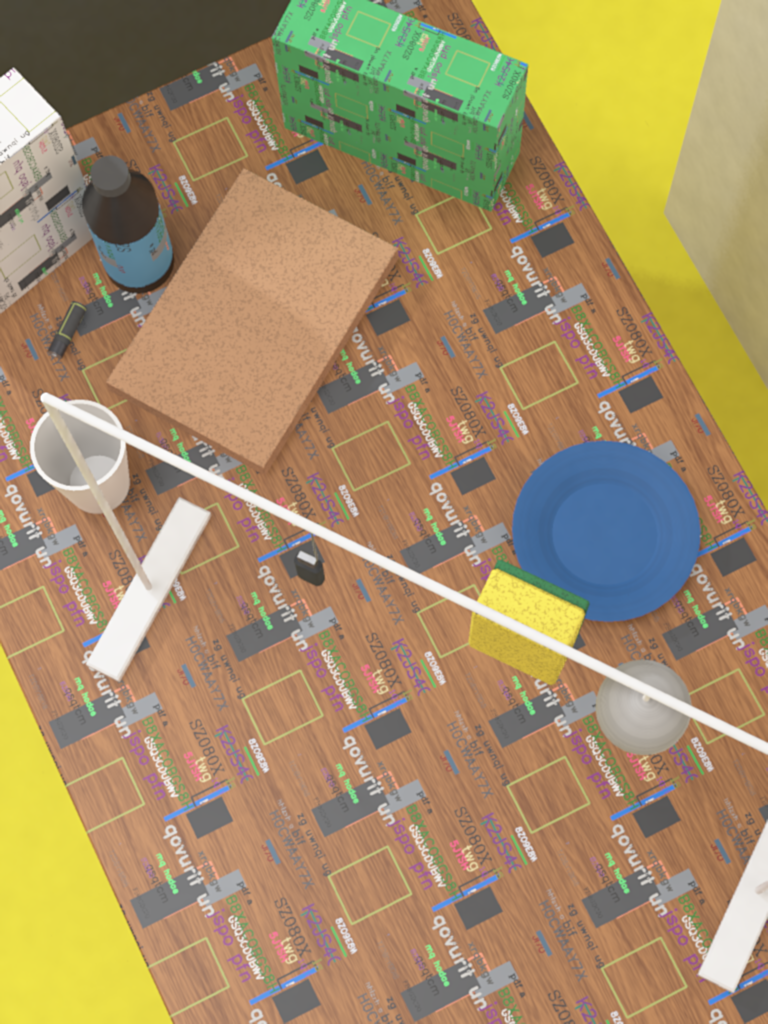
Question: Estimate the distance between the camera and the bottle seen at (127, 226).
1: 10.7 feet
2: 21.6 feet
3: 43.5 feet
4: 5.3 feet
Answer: 4

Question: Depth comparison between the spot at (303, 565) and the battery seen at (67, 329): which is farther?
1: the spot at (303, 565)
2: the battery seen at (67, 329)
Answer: 2

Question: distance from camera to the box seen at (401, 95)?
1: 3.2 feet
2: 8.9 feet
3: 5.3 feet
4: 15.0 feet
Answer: 3

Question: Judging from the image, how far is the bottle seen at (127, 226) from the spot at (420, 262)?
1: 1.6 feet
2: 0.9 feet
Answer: 2

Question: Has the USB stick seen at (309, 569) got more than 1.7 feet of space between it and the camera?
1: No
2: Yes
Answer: 2

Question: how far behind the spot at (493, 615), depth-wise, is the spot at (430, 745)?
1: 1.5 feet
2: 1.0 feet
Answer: 1

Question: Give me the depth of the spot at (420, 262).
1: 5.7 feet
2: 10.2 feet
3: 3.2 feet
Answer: 1

